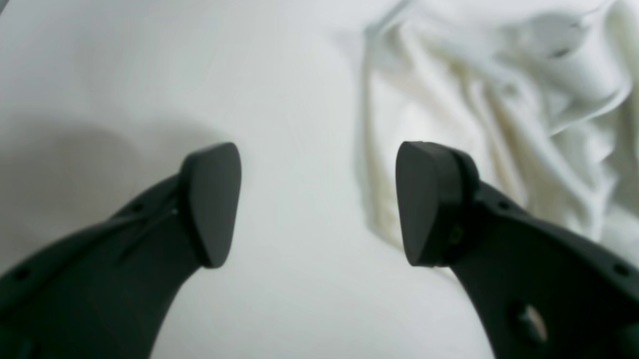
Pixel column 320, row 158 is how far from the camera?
Looks like 20.1 centimetres.
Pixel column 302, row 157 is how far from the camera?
Looks like 20.2 centimetres.
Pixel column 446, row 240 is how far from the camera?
Looks like 8.1 centimetres.
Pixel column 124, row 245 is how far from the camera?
Looks like 6.5 centimetres.
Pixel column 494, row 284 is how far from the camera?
Looks like 7.2 centimetres.
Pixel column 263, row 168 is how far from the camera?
Looks like 20.3 centimetres.
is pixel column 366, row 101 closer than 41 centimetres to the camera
yes
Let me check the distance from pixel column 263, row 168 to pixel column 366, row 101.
It's about 8.7 centimetres.
